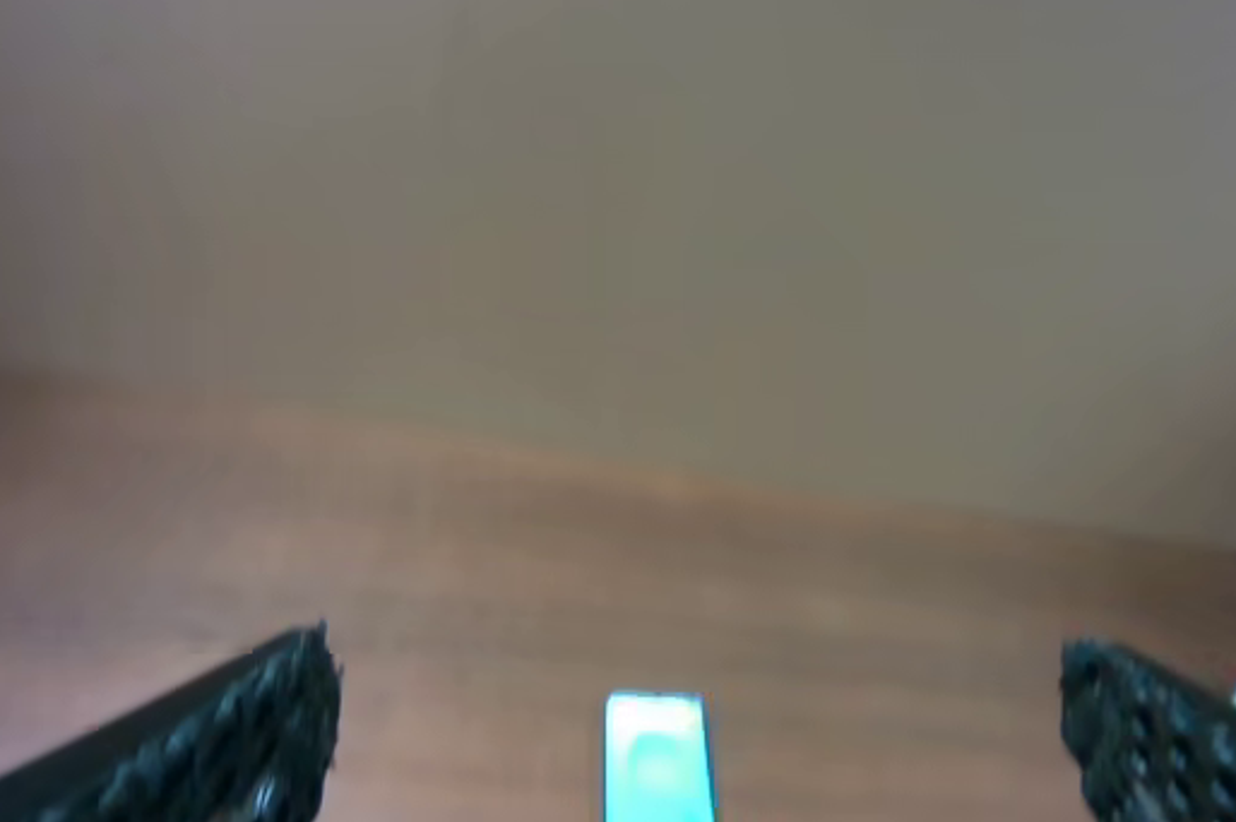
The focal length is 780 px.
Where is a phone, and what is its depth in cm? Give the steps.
Position in the image: (657, 779)
Opposite edges: (604, 759), (708, 759)
Apparent size = 708 − 604 = 104 px
True size ≈ 6.7 cm
Distance = focal length × true size / apparent size = 780 × 6.7 / 104 = 50.2 cm
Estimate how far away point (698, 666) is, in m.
0.576
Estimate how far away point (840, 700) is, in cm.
58.1
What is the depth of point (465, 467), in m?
0.697
